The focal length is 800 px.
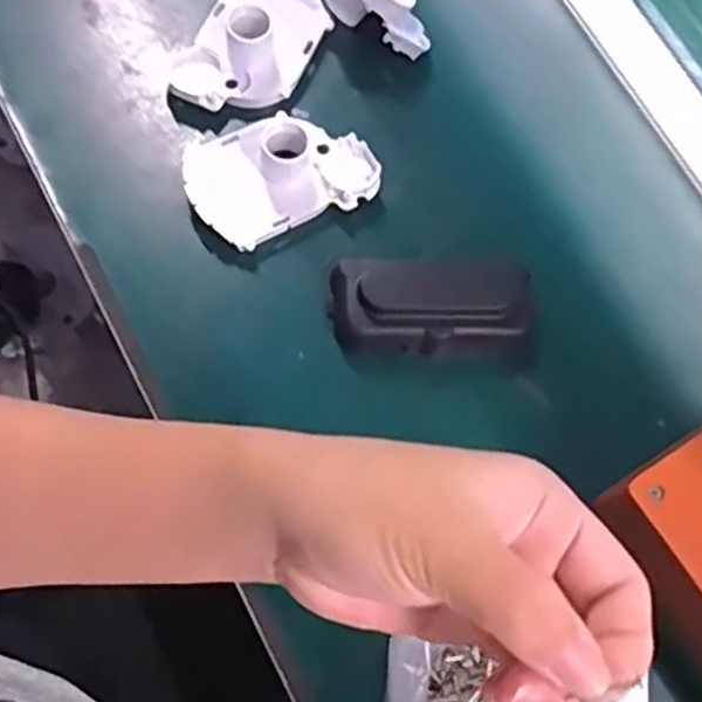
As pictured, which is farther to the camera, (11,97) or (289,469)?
(11,97)

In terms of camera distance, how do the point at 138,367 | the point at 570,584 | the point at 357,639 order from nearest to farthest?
the point at 570,584 → the point at 357,639 → the point at 138,367

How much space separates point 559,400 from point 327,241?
15.5 centimetres

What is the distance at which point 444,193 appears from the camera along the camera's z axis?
48.5 centimetres

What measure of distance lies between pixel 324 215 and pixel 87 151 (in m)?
0.140

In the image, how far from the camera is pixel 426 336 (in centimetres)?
42.1

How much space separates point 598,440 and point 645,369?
62 mm

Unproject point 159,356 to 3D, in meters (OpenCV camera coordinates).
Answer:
(-0.102, 0.003, 0.422)

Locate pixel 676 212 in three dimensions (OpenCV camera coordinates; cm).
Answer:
(20.2, -8.5, 51.0)

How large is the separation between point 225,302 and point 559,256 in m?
0.202

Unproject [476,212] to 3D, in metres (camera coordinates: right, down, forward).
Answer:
(0.075, -0.081, 0.485)

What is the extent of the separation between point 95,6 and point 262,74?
0.117 metres

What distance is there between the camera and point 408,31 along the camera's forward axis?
0.485 meters

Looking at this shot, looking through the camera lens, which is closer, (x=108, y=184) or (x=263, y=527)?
(x=263, y=527)

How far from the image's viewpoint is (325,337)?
16.97 inches

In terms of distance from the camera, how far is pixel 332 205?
45.4cm

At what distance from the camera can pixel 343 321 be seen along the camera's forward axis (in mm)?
426

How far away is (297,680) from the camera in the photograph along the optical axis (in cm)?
36.0

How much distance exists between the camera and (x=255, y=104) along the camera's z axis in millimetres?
472

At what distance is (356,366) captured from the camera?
0.424 m

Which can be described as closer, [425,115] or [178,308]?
[178,308]

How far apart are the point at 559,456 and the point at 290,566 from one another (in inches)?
8.67

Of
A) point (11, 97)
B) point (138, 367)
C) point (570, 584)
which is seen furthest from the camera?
point (11, 97)
